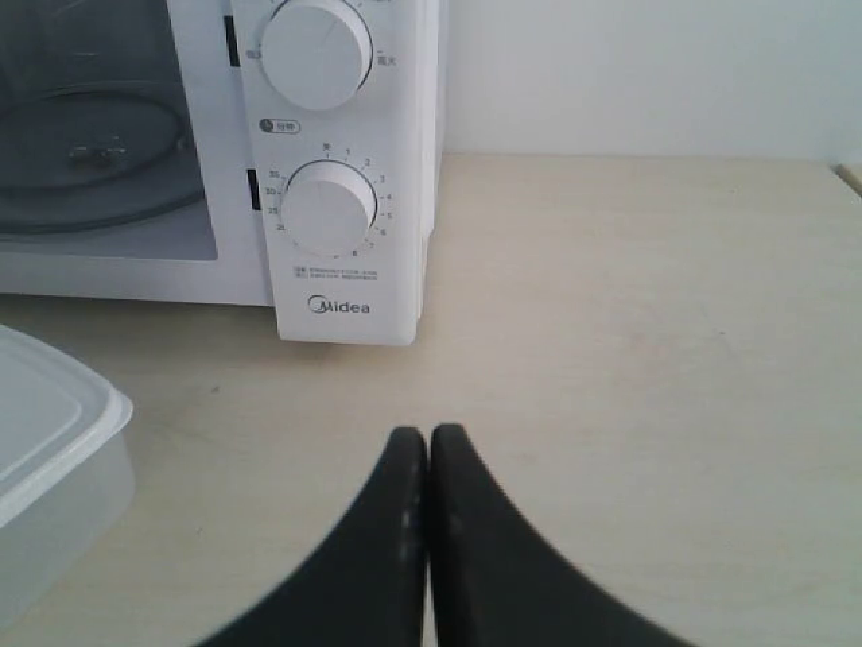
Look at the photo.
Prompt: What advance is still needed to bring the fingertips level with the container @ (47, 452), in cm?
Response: 13.2cm

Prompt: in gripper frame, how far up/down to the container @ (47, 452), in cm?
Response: down by 8.3cm

